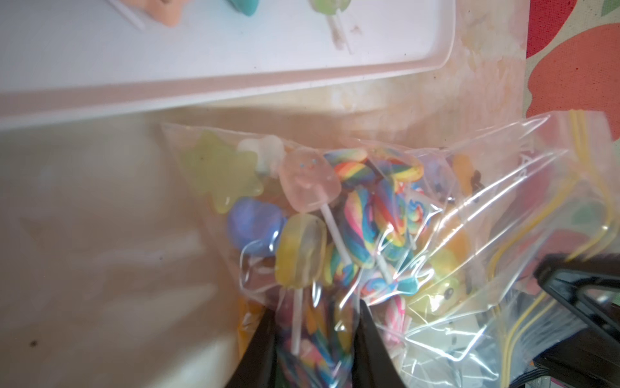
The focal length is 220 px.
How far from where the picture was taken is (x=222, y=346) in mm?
101

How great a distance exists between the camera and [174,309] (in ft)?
0.287

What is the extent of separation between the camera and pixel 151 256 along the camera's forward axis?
80mm

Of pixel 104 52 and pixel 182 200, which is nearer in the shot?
pixel 104 52

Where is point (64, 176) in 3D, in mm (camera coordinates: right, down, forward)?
(-73, -5, 63)

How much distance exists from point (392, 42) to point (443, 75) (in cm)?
9.1

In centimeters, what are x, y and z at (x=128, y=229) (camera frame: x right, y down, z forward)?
(-6.4, 1.2, 7.5)

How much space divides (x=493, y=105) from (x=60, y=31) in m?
0.411

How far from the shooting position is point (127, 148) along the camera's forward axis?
0.232 ft

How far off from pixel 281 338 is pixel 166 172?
6.8 cm

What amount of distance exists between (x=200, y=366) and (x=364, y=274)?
0.272 feet

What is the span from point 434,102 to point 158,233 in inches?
8.90

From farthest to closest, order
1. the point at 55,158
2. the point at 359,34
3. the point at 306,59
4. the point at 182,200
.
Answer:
the point at 359,34, the point at 306,59, the point at 182,200, the point at 55,158

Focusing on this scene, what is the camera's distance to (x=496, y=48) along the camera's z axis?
0.284 m

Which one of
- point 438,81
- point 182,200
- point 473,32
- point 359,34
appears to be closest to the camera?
point 182,200

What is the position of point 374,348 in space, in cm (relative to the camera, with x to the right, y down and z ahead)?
(1.9, 4.2, 6.4)

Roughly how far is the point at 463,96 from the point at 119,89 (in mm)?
294

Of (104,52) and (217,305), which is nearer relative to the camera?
(104,52)

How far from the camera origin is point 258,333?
7.0 cm

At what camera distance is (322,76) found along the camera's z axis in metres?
0.112

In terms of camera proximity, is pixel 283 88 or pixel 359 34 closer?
pixel 283 88

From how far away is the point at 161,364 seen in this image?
0.286 feet

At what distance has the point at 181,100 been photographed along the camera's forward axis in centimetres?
7.1
